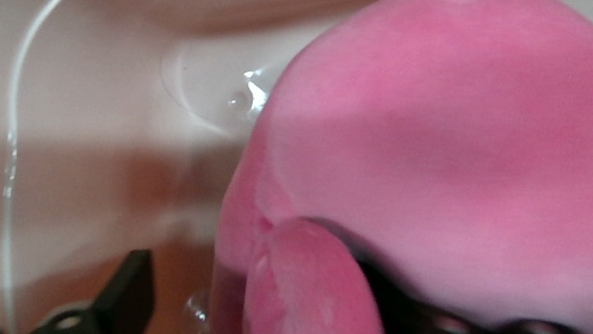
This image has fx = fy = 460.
<question>Figure out the distance from the fingertips to the plush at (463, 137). Measure in inches. Number only.</question>
<answer>3.6</answer>
